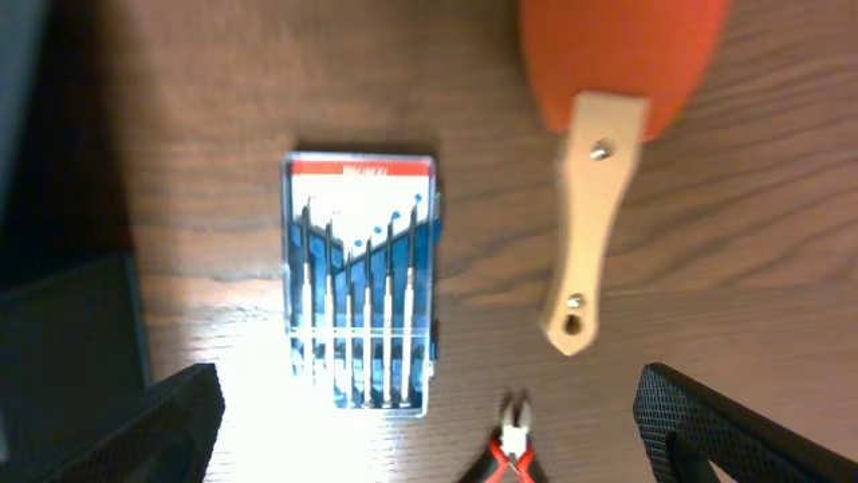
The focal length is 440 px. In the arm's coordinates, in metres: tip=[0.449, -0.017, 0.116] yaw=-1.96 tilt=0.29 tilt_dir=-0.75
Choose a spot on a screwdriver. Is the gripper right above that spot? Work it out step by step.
Screwdriver: pixel (368, 259)
Spot straight below the gripper: (399, 269)
Error right in the image ≈ -0.016 m
Error up in the image ≈ 0.005 m
Image right, in the arm's axes = (cos(yaw), sin(yaw)) = (cos(-1.96), sin(-1.96)) = (-0.379, -0.925)
Image up, in the arm's axes = (-sin(yaw), cos(yaw)) = (0.925, -0.379)
Move = error right × image right + error up × image up = -0.016 × (-0.379, -0.925) + 0.005 × (0.925, -0.379) = (0.011, 0.013) m
Target = tip + move = (0.449, -0.017) + (0.011, 0.013) = (0.460, -0.004) m
Distance to move = √(0.011² + 0.013²) = 0.017 m
Lined up (within 0.02 m)? 0.017 < 0.02, so yes
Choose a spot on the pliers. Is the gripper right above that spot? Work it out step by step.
Pliers: pixel (511, 450)
Spot straight below the gripper: (399, 269)
Error right in the image ≈ 0.063 m
Error up in the image ≈ -0.106 m
Image right, in the arm's axes = (cos(yaw), sin(yaw)) = (cos(-1.96), sin(-1.96)) = (-0.379, -0.925)
Image up, in the arm's axes = (-sin(yaw), cos(yaw)) = (0.925, -0.379)
Move = error right × image right + error up × image up = 0.063 × (-0.379, -0.925) + (-0.106) × (0.925, -0.379) = (-0.122, -0.018) m
Target = tip + move = (0.449, -0.017) + (-0.122, -0.018) = (0.327, -0.035) m
Distance to move = √((-0.122)² + (-0.018)²) = 0.123 m
Lined up (within 0.02 m)? 0.123 ≥ 0.02, so no
